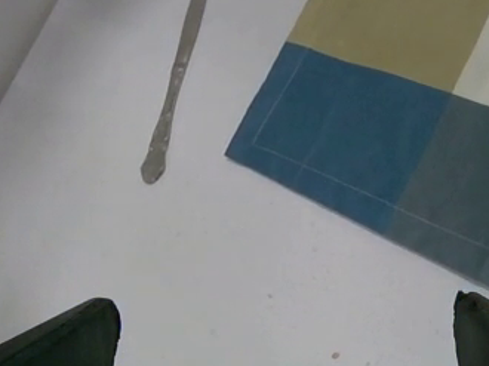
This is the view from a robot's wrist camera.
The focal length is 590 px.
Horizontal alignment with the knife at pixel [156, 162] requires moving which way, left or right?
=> left
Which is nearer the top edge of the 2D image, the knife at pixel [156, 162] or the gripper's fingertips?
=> the knife at pixel [156, 162]
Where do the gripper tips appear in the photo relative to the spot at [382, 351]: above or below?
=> above
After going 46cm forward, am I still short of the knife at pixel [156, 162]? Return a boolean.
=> false
